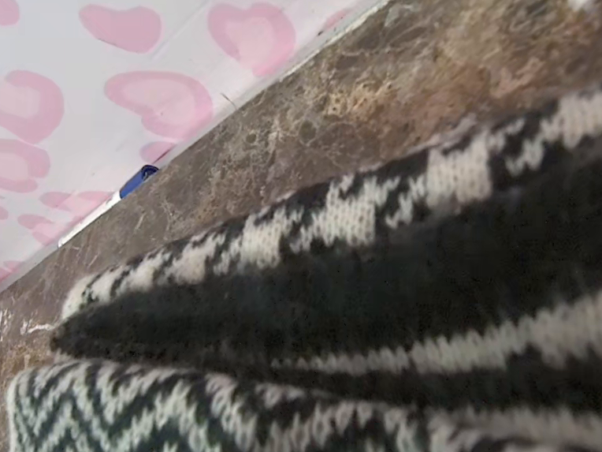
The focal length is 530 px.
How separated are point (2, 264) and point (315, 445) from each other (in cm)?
54.7

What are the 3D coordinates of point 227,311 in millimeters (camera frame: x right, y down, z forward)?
(-20, 21, 143)

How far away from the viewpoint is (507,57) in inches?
6.28

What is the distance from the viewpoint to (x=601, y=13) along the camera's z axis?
141 millimetres

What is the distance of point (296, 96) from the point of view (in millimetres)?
234

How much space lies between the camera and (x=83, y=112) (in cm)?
32.5

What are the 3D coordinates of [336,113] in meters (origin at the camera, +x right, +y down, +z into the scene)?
(0.015, -0.041, 0.211)

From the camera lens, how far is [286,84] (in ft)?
0.790

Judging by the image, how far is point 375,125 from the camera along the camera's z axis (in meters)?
0.193

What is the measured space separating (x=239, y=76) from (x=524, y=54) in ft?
0.558

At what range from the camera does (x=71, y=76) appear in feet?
0.971

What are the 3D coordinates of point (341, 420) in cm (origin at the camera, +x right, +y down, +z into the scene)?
(0.8, 3.3, 9.7)

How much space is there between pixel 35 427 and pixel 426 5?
0.588 ft

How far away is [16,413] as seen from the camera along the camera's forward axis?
162 mm

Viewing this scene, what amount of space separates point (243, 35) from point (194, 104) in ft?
0.202

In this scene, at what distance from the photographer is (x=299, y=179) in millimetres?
217
